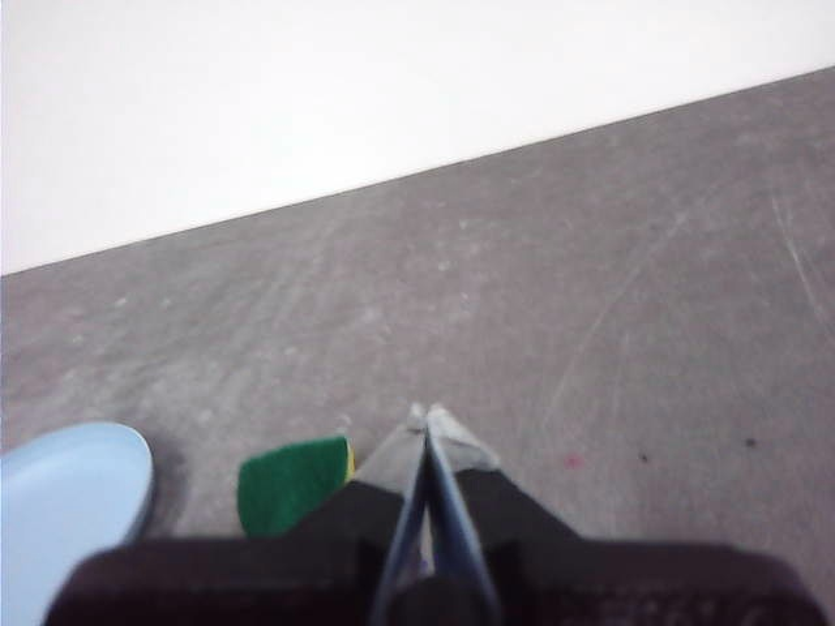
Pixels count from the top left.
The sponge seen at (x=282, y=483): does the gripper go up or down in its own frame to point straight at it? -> Down
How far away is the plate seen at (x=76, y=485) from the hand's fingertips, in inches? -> 15.7 inches
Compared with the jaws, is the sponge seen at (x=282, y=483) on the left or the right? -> Left
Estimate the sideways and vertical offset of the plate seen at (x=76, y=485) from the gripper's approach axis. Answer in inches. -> 9.9 inches left; 7.8 inches down
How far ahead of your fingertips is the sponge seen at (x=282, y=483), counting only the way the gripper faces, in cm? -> 15.3 centimetres
